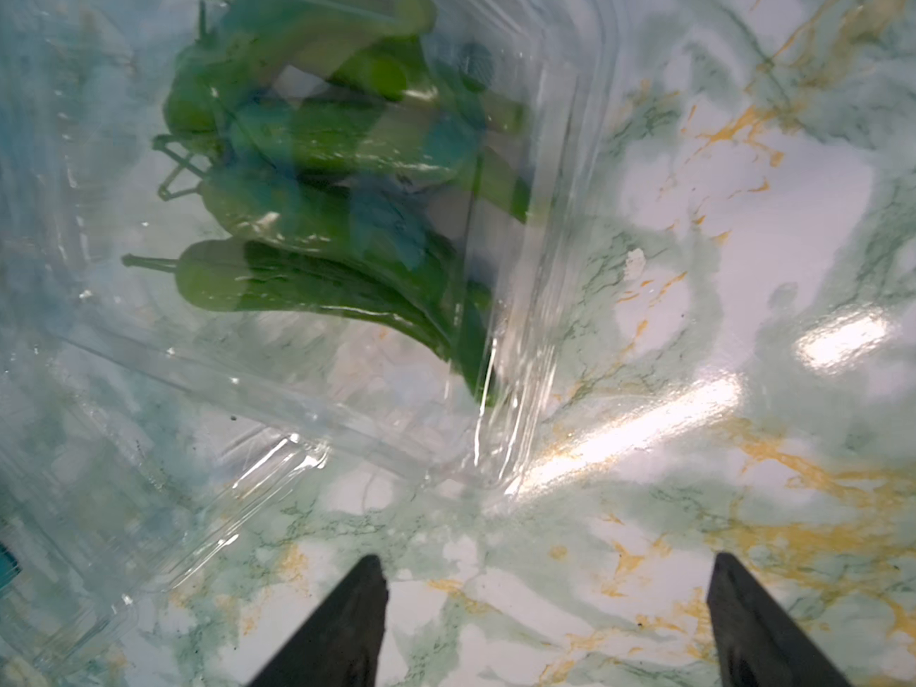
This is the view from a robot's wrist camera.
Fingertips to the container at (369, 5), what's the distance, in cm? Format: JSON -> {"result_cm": 16.2}
